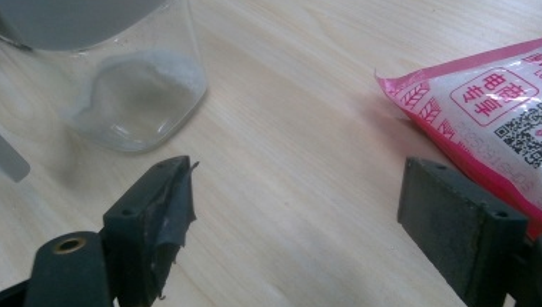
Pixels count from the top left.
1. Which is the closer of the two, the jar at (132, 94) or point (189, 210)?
Point (189, 210).
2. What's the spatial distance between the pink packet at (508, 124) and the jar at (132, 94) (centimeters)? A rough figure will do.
That's roughly 20 centimeters.
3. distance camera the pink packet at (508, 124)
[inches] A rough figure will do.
Maybe 5 inches.
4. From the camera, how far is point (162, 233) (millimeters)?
The camera is 73 millimeters from point (162, 233).
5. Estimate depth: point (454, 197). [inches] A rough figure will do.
Approximately 3 inches.
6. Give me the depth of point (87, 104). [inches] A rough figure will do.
That's 7 inches.
